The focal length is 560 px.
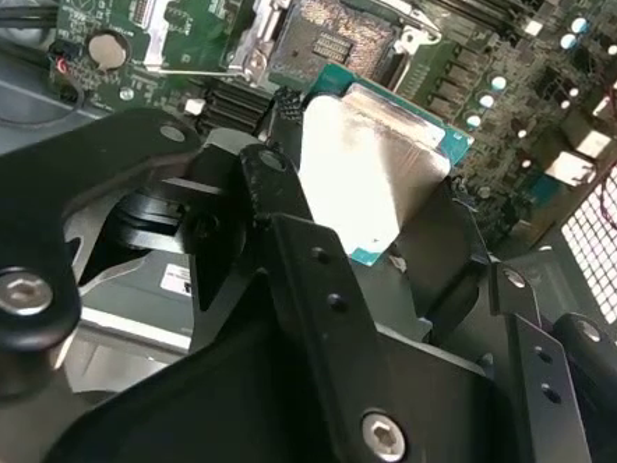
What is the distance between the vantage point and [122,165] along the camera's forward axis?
8.9 centimetres

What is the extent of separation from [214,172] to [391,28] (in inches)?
8.34

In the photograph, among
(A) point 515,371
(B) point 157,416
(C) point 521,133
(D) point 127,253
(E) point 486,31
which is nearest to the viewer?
(B) point 157,416

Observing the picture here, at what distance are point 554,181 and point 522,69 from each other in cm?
7.5

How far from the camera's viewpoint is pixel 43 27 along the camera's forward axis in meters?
0.310

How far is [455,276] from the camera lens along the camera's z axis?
0.124 m

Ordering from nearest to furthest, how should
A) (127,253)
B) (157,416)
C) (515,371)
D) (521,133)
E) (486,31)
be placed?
(157,416), (515,371), (127,253), (486,31), (521,133)

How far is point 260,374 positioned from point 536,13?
259 mm

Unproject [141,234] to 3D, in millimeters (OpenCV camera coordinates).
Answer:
(-32, 1, 106)

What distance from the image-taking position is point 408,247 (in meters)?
0.147

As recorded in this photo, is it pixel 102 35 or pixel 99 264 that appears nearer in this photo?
pixel 99 264

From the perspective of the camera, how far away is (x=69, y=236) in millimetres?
79

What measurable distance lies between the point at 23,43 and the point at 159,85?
0.283 feet

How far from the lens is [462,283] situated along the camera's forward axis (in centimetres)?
12.1

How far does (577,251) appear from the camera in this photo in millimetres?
304

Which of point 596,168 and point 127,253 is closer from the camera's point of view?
point 127,253

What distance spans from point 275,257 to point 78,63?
0.917 ft

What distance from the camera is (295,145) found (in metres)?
0.125

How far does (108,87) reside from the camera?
12.62 inches

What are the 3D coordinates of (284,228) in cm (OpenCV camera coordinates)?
(-0.4, -0.1, 8.7)

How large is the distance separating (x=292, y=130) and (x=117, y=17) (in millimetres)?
214

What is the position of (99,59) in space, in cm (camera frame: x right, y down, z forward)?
(-11.6, -9.6, 30.5)

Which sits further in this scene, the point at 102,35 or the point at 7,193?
the point at 102,35
